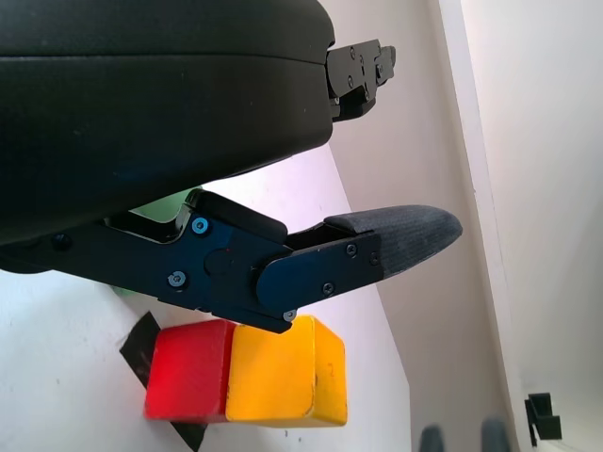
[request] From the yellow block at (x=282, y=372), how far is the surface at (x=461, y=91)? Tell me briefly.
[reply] Roughly 54.4 cm in a straight line.
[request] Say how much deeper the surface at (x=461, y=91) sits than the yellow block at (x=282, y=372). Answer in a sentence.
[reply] The surface at (x=461, y=91) is 39.2 cm farther back.
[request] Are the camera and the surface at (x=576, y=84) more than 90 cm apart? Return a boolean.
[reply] False
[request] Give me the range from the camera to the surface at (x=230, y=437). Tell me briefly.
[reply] Close to 23.8 cm.
